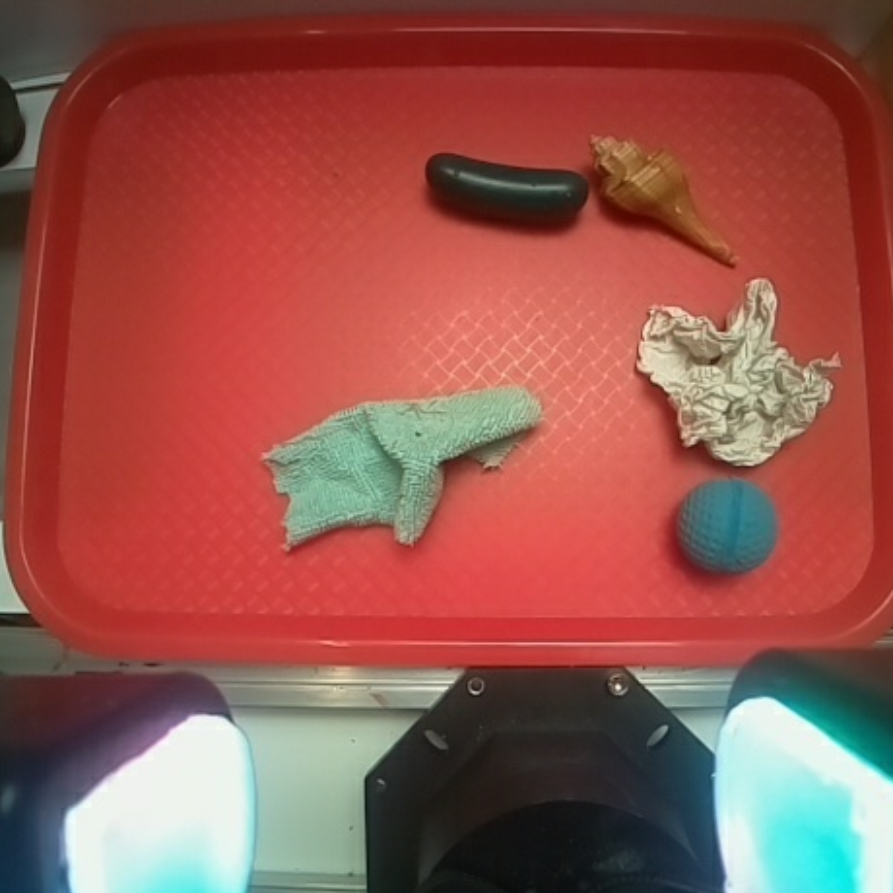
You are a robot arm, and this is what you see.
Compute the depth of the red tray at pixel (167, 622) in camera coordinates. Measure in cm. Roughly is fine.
28 cm

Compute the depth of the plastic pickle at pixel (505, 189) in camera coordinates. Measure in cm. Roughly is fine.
28 cm

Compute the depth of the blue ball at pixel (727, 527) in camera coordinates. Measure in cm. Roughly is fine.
26 cm

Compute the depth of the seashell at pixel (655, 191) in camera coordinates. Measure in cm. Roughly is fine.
27 cm

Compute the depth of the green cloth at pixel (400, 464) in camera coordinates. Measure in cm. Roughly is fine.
27 cm

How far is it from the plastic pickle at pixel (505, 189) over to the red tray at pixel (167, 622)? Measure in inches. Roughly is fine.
9 in

